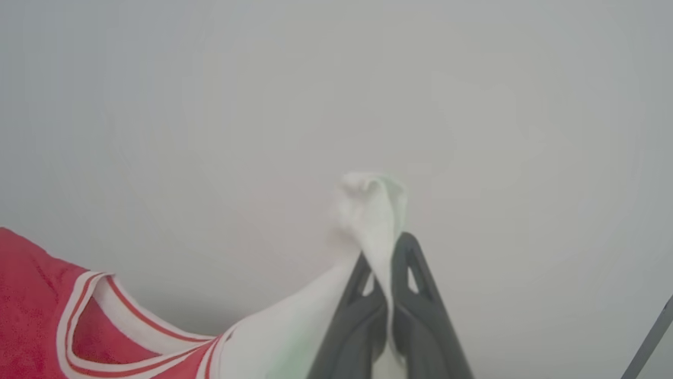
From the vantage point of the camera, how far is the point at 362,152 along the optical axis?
1.395ft

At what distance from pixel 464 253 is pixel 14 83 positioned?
58.2 centimetres

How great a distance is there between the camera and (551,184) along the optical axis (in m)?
0.391

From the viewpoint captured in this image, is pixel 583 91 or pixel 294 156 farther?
pixel 294 156

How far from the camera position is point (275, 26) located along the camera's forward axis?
1.272 feet

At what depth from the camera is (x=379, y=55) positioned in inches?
14.77

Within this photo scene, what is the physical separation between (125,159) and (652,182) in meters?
0.613

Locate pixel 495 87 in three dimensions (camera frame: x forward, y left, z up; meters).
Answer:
(0.361, -0.161, 0.103)

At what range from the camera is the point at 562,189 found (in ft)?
1.279

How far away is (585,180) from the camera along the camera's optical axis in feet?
1.245

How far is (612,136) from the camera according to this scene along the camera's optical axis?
353 millimetres

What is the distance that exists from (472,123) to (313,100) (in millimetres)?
173

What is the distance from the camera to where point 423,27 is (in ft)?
1.157

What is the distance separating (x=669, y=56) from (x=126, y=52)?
0.561 meters

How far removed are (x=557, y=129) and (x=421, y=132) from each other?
14.1 centimetres

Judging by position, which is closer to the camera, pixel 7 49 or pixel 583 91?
pixel 583 91

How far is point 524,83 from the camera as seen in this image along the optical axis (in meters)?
0.352

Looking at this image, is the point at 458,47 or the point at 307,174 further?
the point at 307,174

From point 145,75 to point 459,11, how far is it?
349mm

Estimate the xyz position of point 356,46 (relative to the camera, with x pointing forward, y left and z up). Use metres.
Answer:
(0.377, -0.021, 0.145)

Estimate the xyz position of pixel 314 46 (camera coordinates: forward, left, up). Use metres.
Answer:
(0.387, 0.021, 0.147)
